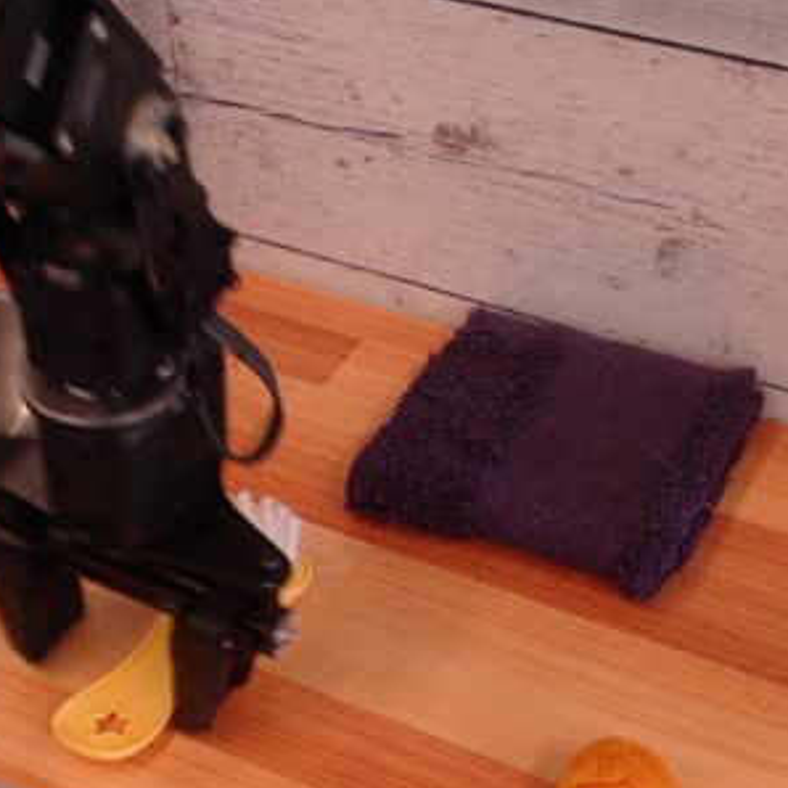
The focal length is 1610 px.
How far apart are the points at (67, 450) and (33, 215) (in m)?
0.057
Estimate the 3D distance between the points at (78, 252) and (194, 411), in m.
0.060
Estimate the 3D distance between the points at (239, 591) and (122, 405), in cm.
6.2
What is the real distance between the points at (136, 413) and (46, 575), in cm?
9.5
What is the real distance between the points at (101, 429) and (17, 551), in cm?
7.2
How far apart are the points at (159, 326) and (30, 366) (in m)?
0.036
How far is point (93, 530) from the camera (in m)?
0.412
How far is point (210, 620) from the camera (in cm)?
41.1
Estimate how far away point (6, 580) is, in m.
0.442
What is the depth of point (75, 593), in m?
0.470
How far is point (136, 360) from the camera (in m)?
0.372
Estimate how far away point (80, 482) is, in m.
0.401
